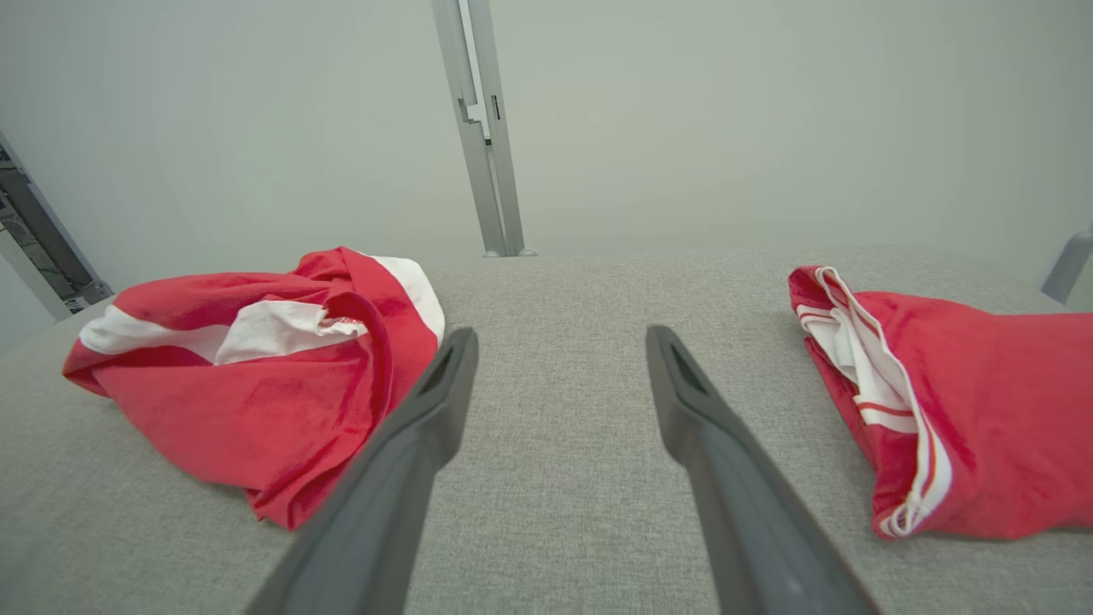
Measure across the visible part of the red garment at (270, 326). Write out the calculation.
True size ≈ 18.7 cm
Edge pixels: (168, 459), (330, 250)
Size in pixels = sqrt((330 - 168)^2 + (459 - 250)^2) = 264 px
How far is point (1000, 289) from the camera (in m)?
0.333
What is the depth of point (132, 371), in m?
0.272
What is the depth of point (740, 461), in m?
0.070
